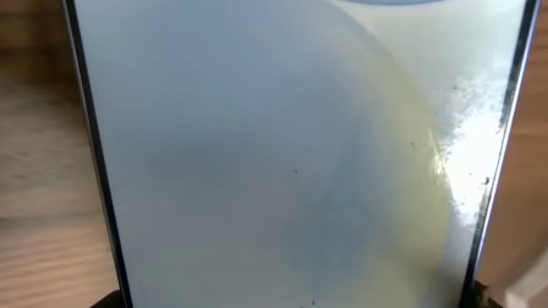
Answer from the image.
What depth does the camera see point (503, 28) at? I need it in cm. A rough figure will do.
7 centimeters

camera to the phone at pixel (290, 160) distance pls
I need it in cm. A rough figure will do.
7 centimeters

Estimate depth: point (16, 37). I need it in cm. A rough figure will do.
8 centimeters

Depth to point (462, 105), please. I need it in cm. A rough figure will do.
7 centimeters

